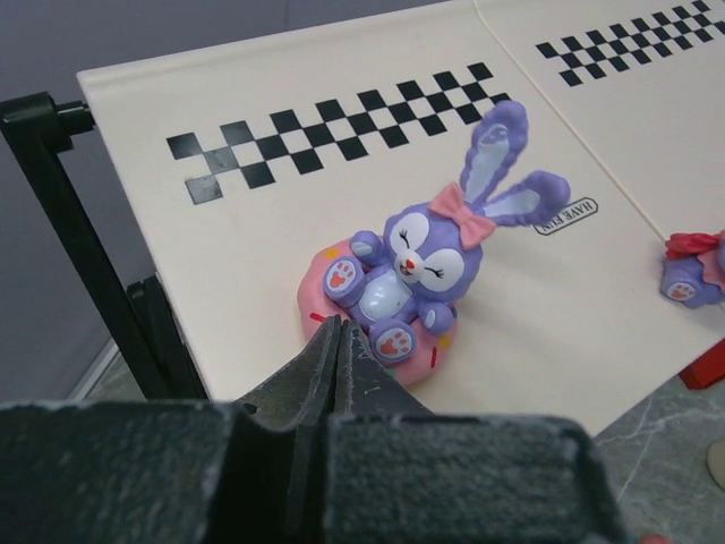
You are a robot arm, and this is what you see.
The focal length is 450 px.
Question: What's the depth to pixel (448, 271)?
Answer: Approximately 14.6 cm.

Question: what is distance of pixel (407, 292) to the camera
Answer: Approximately 15.5 cm.

Question: What is the distance between the camera and pixel (393, 37)?
Answer: Approximately 25.1 cm.

Question: Now find how far pixel (581, 371) is from pixel (713, 290).
Answer: Approximately 7.5 cm.

Question: How far into the scene is pixel (563, 413), counting from the camera?
Answer: Approximately 17.7 cm.

Question: Compute the depth of pixel (19, 302) in camera coordinates.
Answer: Approximately 40.6 cm.

Question: how far away is pixel (581, 371) from the camera in this shot
Answer: Approximately 18.7 cm.

